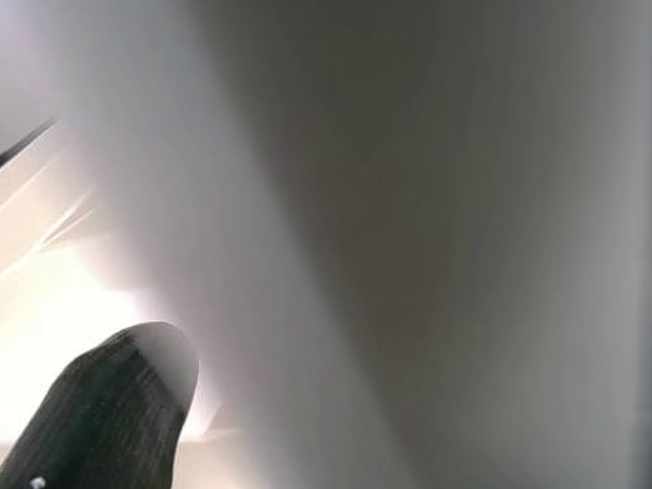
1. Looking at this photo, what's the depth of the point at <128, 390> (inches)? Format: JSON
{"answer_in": 3}
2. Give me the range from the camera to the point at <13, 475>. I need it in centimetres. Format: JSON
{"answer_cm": 6}
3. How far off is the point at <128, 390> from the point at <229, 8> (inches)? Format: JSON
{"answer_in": 3}
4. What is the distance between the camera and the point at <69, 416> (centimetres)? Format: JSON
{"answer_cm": 7}
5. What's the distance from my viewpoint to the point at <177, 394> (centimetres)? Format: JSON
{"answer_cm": 8}
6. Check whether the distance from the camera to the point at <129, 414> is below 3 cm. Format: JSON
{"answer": false}
